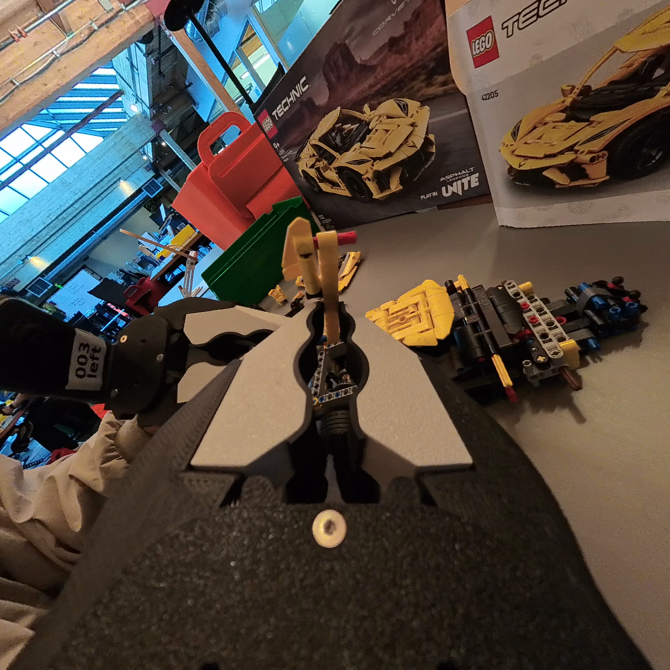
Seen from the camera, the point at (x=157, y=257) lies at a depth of 3.673 m.
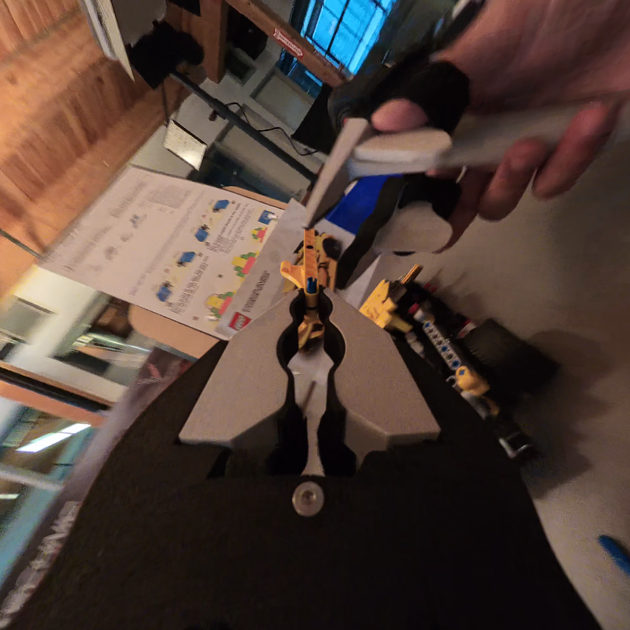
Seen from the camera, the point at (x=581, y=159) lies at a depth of 0.128 m.
